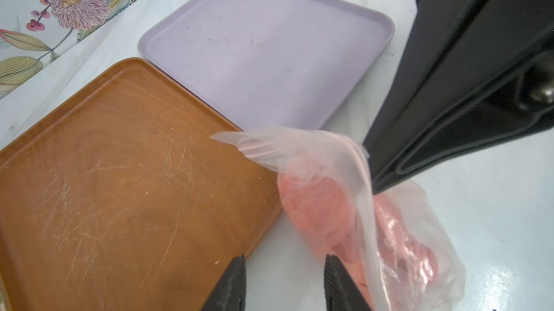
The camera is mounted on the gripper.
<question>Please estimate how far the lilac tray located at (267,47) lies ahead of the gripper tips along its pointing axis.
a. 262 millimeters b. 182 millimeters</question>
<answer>a.</answer>
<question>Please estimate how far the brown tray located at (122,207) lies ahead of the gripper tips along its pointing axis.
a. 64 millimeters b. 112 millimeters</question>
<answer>b.</answer>
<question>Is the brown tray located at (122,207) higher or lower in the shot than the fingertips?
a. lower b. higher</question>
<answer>b.</answer>
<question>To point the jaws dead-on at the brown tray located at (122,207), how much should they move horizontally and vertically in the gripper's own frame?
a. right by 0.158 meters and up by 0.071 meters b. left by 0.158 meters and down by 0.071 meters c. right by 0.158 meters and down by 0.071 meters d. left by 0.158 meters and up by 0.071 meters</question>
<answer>b.</answer>
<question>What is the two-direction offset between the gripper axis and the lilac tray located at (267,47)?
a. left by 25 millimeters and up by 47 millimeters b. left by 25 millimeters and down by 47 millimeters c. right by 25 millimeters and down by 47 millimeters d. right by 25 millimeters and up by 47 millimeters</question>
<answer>a.</answer>
